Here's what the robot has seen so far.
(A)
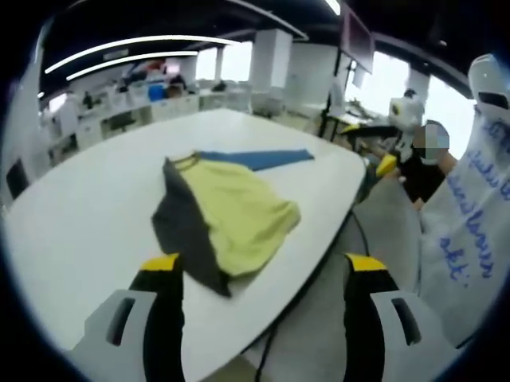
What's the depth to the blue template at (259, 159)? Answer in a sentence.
Looking through the camera, the blue template at (259, 159) is about 59.9 cm away.

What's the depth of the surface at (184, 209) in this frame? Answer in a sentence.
The surface at (184, 209) appears at a camera distance of 33.6 cm.

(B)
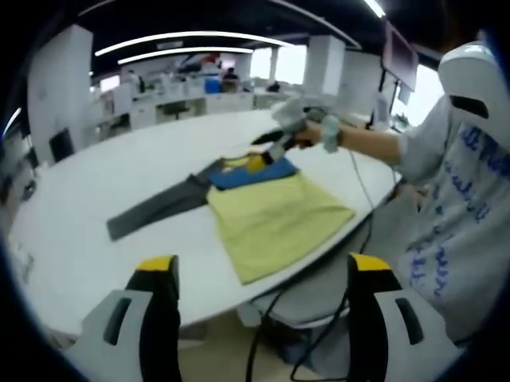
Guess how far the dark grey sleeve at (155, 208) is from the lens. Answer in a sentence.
The estimated depth of the dark grey sleeve at (155, 208) from the camera is 39.3 cm.

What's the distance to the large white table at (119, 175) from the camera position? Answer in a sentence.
The camera's distance to the large white table at (119, 175) comes out to 49.3 cm.

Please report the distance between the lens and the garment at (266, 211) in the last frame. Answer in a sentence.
The distance from the camera to the garment at (266, 211) in the last frame is 43.3 cm.

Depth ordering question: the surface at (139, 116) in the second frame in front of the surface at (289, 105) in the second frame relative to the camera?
no

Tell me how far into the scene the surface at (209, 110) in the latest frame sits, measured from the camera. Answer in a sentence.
The camera's distance to the surface at (209, 110) in the latest frame comes out to 228.1 cm.

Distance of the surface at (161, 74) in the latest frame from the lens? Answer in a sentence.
The surface at (161, 74) in the latest frame lies at roughly 401.9 cm from the camera.

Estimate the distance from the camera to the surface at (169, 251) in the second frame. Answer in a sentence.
Measured from the camera, the surface at (169, 251) in the second frame is 30.6 cm away.

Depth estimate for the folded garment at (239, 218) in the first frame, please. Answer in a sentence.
The camera's distance to the folded garment at (239, 218) in the first frame comes out to 35.9 cm.

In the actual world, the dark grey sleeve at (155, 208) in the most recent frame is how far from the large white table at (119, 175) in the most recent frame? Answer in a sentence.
The vector from the dark grey sleeve at (155, 208) in the most recent frame to the large white table at (119, 175) in the most recent frame has a length of 31.5 cm.

